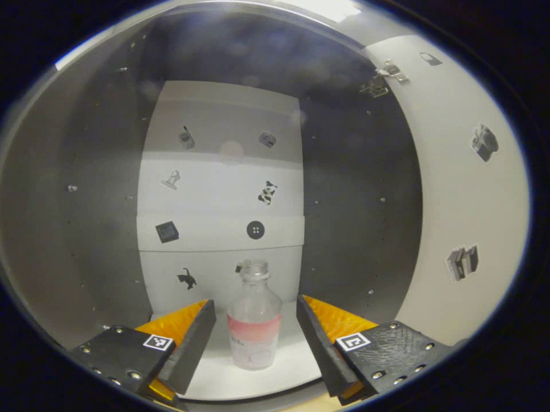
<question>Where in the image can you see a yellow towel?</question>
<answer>This image doesn't seem to have a yellow towel in it.</answer>
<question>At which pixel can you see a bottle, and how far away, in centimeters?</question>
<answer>column 254, row 320, 15 cm</answer>
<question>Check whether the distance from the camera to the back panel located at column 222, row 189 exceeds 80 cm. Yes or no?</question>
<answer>No.</answer>
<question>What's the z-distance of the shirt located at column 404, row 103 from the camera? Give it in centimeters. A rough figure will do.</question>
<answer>I can't find the shirt in this picture.</answer>
